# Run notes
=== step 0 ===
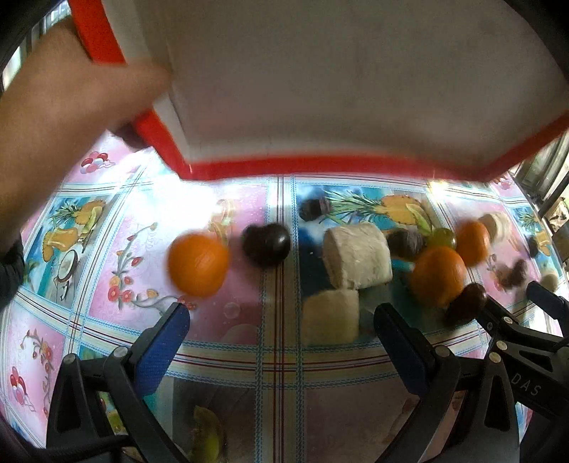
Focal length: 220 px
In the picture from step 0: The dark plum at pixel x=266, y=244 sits 117 millimetres from the camera.
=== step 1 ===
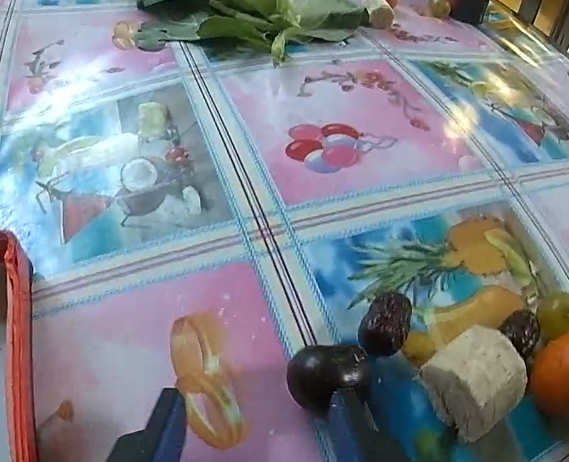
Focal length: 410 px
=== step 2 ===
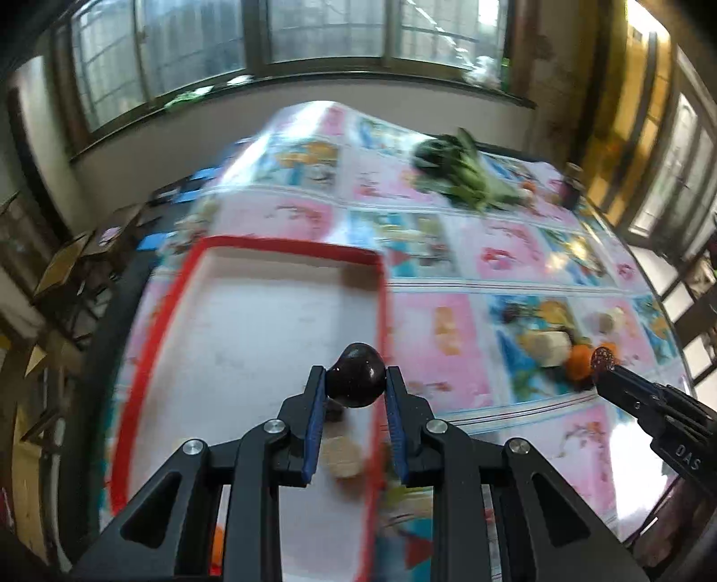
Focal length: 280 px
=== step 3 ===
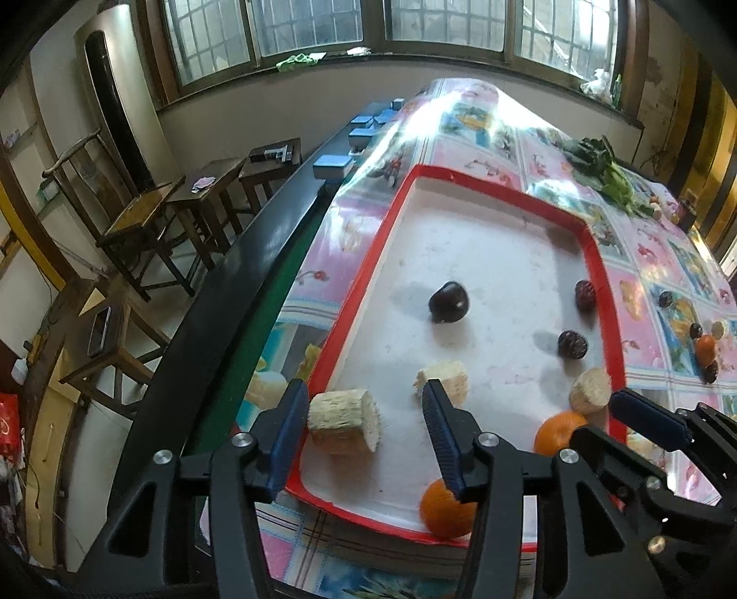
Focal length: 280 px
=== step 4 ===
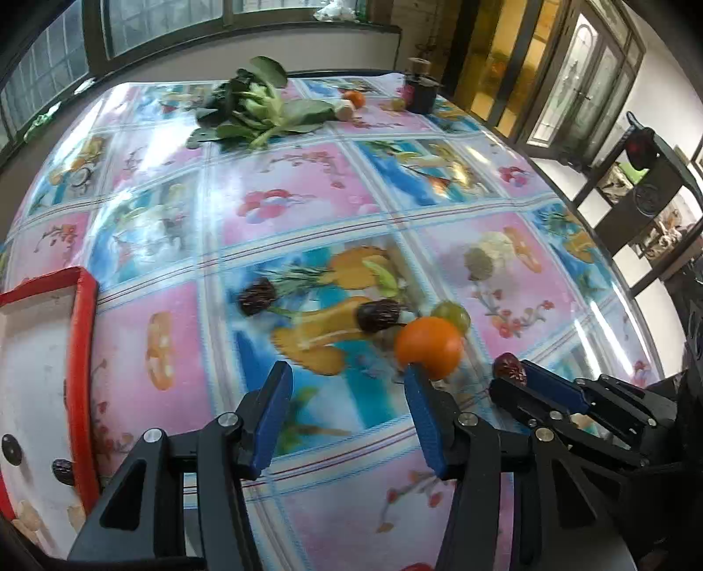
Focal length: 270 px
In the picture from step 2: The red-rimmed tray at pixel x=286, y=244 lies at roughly 274 millimetres from the camera.
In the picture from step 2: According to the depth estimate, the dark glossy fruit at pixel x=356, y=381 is 112 millimetres from the camera.
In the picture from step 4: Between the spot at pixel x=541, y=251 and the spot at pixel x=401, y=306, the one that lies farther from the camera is the spot at pixel x=541, y=251.
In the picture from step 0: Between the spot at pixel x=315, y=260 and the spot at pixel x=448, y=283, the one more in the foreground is the spot at pixel x=448, y=283.
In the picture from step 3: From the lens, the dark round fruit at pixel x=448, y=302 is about 183 millimetres away.
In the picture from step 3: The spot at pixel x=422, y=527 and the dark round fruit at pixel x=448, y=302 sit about 141 millimetres from each other.
